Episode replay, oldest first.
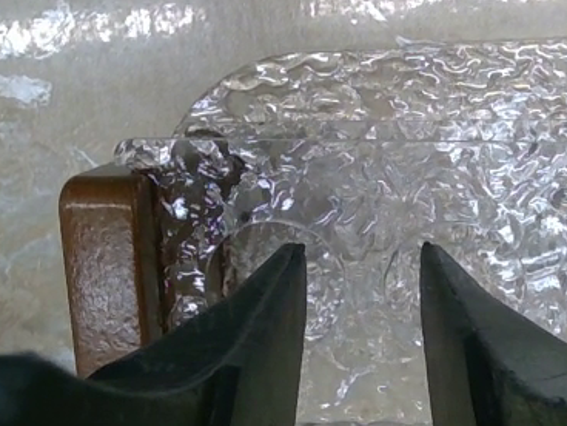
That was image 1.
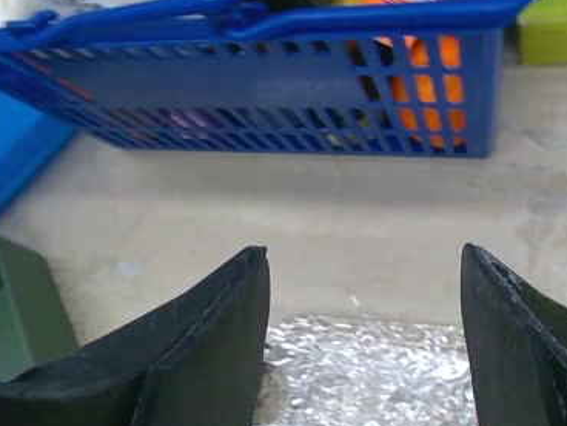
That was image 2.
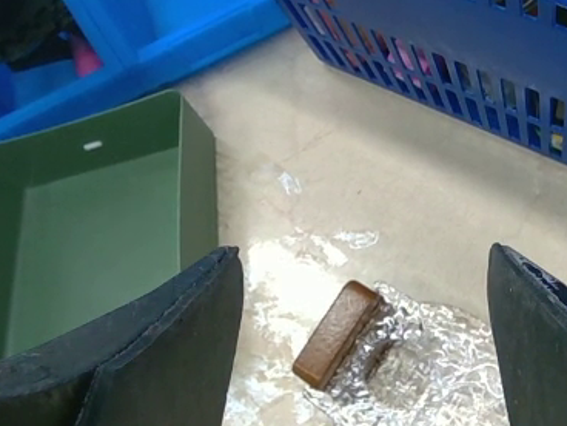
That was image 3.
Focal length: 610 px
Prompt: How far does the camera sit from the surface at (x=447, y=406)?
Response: 0.363 m

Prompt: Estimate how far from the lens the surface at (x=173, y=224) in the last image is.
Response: 0.493 m

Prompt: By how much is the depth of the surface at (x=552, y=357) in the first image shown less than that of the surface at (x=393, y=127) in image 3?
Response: 0.382 m

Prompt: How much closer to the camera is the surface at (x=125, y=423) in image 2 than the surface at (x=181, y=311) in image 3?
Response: 0.039 m

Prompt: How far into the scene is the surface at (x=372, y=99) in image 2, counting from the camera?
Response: 0.357 m

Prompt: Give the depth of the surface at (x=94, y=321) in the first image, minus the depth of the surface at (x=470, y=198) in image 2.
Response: -0.268 m

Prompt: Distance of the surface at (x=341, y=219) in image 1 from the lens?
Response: 0.150 m

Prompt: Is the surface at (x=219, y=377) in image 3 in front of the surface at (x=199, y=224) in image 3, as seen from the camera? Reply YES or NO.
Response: YES

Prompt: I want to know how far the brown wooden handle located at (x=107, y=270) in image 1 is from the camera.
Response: 0.148 m

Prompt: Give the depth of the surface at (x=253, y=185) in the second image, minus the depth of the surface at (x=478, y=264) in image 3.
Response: 0.100 m

